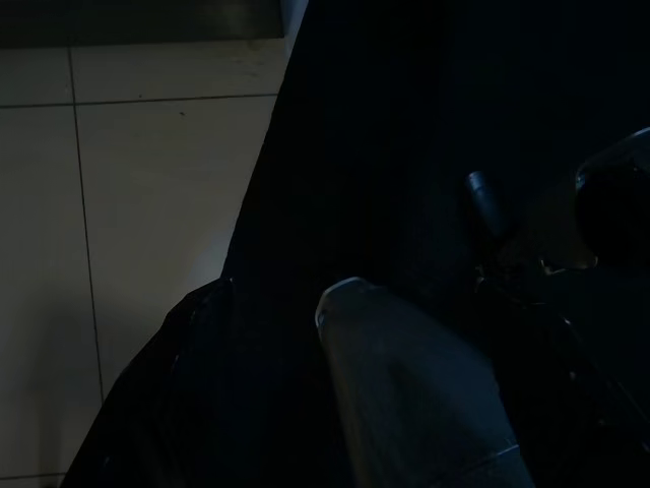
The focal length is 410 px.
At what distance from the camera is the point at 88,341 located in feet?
2.157

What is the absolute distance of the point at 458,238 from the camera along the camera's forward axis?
66.9 centimetres

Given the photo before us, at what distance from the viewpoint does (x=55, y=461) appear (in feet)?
2.120

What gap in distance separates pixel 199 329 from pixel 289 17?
0.668m

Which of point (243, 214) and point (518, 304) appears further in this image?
point (243, 214)

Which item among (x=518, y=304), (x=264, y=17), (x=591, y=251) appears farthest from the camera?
(x=264, y=17)

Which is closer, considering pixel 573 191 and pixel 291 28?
pixel 573 191

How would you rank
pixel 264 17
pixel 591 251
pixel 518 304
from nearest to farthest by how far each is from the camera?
pixel 518 304, pixel 591 251, pixel 264 17

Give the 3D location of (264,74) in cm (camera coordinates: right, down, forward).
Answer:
(-10.4, -27.4, 66.1)

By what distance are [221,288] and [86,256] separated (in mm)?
650

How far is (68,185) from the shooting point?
65.2 cm

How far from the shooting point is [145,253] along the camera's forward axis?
26.05 inches

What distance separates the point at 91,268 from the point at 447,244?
1.938ft

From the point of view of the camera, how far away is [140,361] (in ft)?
0.265

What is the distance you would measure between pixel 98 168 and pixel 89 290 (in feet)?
0.662

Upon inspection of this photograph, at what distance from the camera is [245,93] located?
65.8 centimetres

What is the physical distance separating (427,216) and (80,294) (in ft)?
1.935

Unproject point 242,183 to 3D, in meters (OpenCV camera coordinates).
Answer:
(-0.141, -0.096, 0.669)

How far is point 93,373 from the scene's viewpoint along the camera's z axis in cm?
65.7

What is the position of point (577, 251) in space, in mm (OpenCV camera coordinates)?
(232, 10, 370)

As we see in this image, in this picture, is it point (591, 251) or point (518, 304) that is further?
point (591, 251)

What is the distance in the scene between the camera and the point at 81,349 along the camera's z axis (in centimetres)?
65.7
